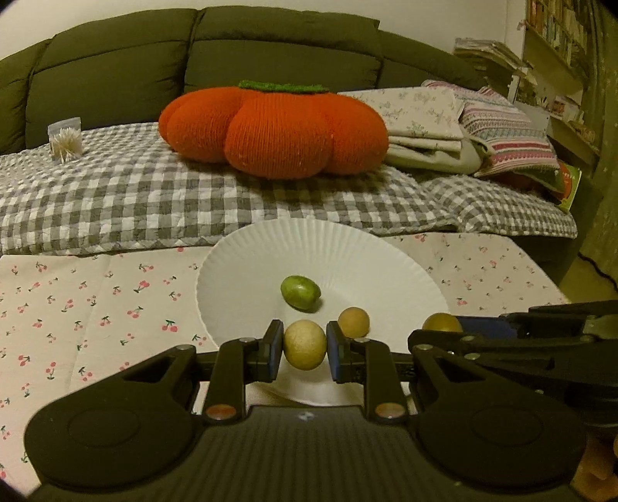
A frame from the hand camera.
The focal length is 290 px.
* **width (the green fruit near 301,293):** 3cm
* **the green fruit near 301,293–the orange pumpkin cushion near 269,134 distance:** 18cm
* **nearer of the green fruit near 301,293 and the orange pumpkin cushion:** the green fruit
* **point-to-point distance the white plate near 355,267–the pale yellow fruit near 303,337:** 16cm
